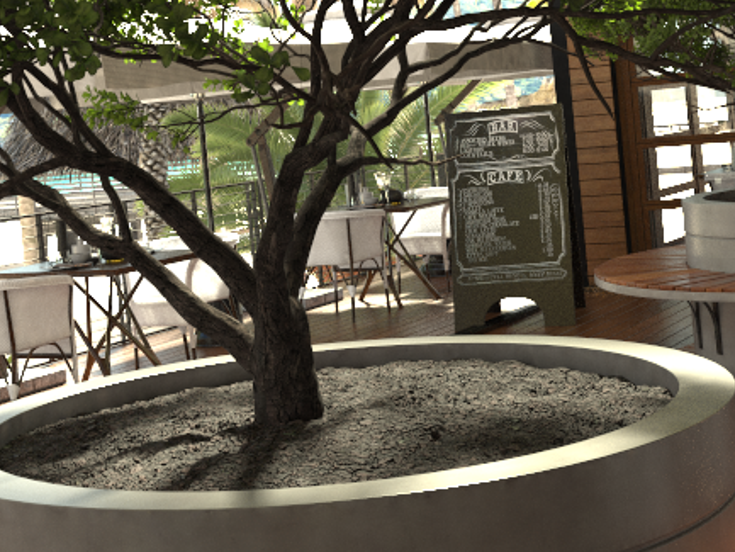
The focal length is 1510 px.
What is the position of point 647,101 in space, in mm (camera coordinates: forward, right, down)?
(10944, 2030, -1272)

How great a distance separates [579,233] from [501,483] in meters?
8.93

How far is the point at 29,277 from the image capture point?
753 cm

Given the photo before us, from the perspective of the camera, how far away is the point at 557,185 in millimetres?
9696

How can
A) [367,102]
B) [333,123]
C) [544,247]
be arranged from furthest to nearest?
[367,102]
[544,247]
[333,123]

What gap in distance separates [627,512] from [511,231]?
728 cm

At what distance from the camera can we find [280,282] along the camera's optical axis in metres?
2.88

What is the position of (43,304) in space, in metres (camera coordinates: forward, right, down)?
(7.66, -1.65, 0.15)

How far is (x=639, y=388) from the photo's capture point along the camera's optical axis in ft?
10.6

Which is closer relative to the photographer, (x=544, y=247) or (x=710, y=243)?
(x=710, y=243)

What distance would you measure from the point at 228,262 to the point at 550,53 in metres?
8.92

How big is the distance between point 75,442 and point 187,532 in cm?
83

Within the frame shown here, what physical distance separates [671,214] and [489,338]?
7.49 m

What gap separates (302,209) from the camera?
3178 millimetres

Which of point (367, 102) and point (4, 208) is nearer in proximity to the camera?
point (367, 102)

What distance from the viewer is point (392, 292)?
36.8 feet

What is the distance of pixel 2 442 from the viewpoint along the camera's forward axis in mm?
3201

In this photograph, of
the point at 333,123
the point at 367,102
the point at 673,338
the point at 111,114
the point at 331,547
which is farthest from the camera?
the point at 367,102

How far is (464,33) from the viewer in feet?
35.3

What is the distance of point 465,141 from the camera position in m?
9.88

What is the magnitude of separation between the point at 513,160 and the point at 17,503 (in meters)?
7.53

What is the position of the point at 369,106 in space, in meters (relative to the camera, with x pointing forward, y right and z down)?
(17.71, 0.02, -2.01)

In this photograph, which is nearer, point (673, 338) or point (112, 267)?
point (112, 267)
